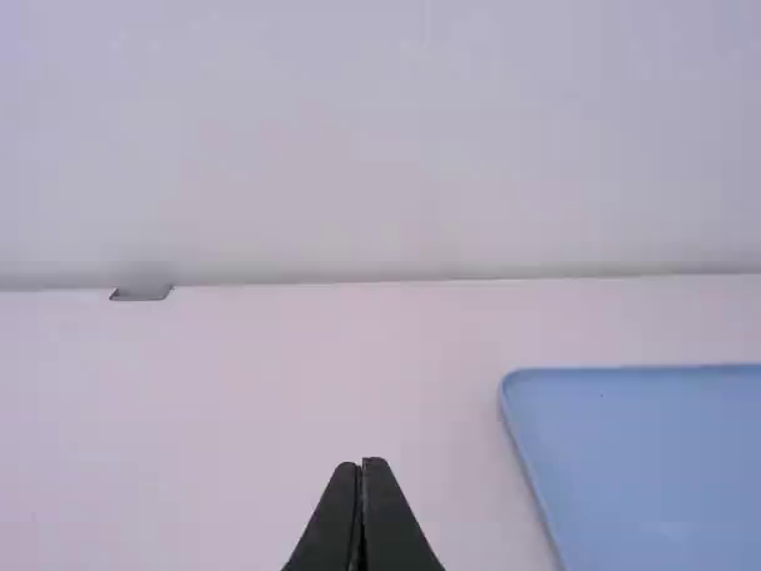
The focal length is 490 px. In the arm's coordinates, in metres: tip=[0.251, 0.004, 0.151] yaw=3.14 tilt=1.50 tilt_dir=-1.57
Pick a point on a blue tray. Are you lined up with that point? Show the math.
Blue tray: pixel (647, 477)
Spot straight below the gripper: below the picture
Error right in the picture ≈ 0.189 m
Error up in the picture ≈ 0.162 m
Picture right, in the arm's axes = (cos(yaw), sin(yaw)) = (cos(3.14), sin(3.14)) = (-1.000, 0.002)
Picture up, in the arm's axes = (-sin(yaw), cos(yaw)) = (-0.002, -1.000)
Move = error right · picture right + error up · picture up = 0.189 · (-1.000, 0.002) + 0.162 · (-0.002, -1.000) = (-0.189, -0.162) m
New position = tip + move = (0.251, 0.004) + (-0.189, -0.162) = (0.062, -0.158) m
Length of the move = √((-0.189)² + (-0.162)²) = 0.249 m
Lined up (within 0.02 m)? 0.249 ≥ 0.02, so no
